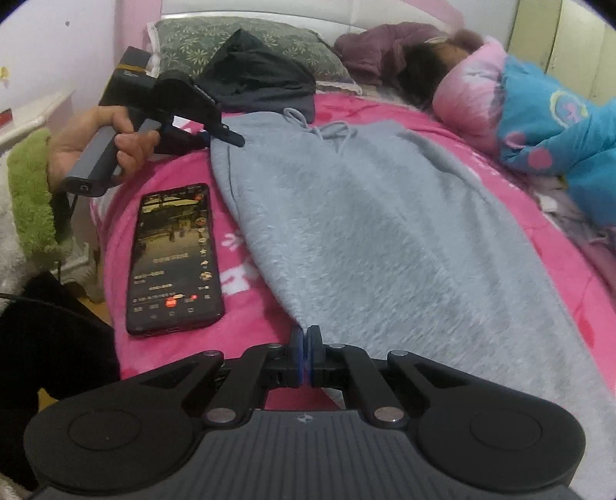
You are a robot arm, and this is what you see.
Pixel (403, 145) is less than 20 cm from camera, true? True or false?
False

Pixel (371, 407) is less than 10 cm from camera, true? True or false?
True

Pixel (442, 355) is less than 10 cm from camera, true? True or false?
False

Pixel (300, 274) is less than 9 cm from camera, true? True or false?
False

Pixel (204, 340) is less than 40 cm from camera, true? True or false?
True

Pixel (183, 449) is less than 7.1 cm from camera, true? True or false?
True

